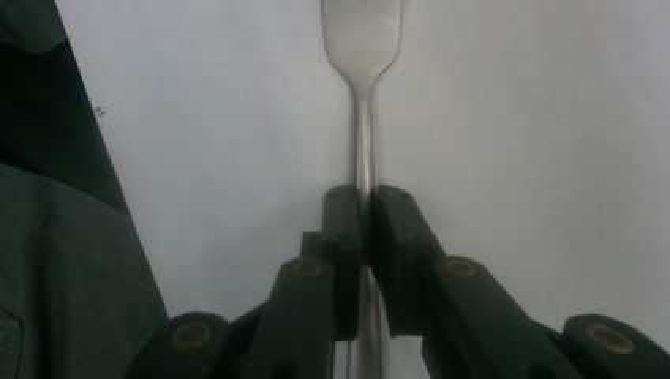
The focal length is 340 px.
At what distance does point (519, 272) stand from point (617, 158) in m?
0.047

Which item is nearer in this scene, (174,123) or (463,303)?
(463,303)

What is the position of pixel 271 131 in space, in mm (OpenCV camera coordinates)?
(-20, -19, 110)

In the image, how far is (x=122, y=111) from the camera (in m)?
0.112

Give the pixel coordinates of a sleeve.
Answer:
(54, 261)

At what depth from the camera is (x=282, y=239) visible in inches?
4.41

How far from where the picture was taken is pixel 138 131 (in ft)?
0.367

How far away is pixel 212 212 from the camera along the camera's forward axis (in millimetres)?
112

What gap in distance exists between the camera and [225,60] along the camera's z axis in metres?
0.110

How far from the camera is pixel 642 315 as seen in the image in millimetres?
110

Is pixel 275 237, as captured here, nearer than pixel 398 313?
No

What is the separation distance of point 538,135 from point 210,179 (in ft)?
0.347

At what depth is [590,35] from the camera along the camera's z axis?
10.6cm

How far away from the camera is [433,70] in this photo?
108 millimetres

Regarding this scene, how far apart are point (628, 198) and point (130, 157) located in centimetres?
16.1

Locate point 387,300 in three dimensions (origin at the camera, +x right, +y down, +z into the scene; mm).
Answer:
(12, 25, 78)

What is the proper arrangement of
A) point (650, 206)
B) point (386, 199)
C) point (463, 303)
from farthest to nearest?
point (650, 206), point (386, 199), point (463, 303)

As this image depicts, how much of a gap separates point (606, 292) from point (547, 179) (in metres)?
0.042
